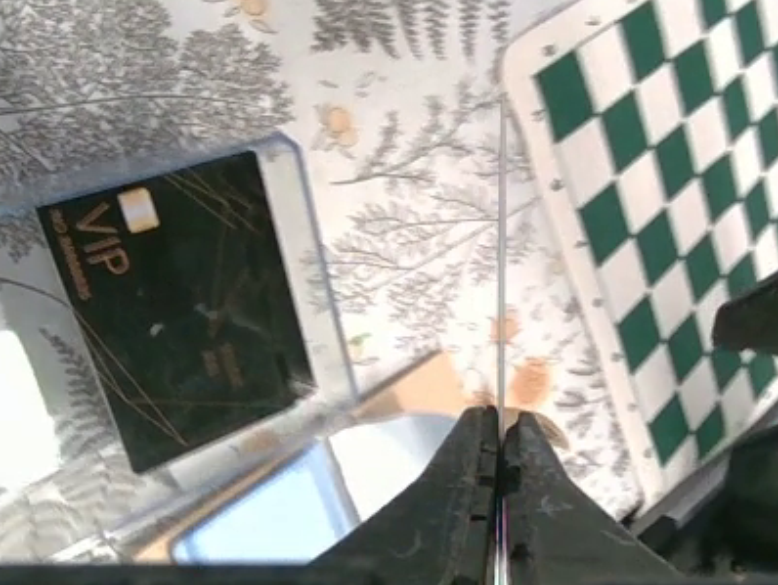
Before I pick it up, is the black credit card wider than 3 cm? Yes
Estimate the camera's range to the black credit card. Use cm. I'd estimate 24.3 cm.
